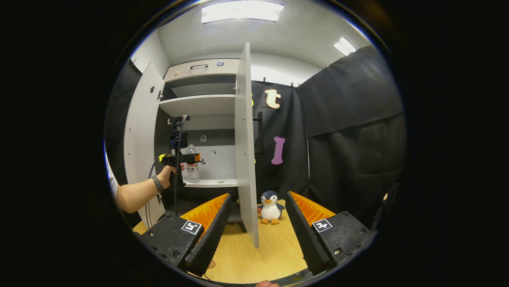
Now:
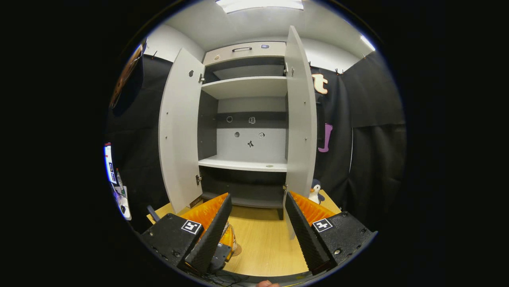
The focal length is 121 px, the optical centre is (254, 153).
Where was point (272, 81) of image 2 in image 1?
[222, 99]
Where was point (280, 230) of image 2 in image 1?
[246, 242]
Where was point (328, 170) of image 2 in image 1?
[285, 179]
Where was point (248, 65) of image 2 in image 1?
[204, 82]
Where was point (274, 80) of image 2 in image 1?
[223, 98]
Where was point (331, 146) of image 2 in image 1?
[286, 157]
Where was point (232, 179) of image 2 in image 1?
[189, 197]
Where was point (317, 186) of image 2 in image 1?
[273, 197]
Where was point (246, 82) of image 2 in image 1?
[198, 100]
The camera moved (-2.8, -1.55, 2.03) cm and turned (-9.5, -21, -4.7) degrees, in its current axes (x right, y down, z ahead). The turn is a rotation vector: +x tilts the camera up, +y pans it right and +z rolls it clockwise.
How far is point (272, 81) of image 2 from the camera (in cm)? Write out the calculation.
In image 1: (222, 99)
Lens distortion: too large to triangulate
Depth ≈ 48.0 cm
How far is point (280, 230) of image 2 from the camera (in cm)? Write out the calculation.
In image 1: (246, 242)
Lens distortion: too large to triangulate
Depth ≈ 46.0 cm
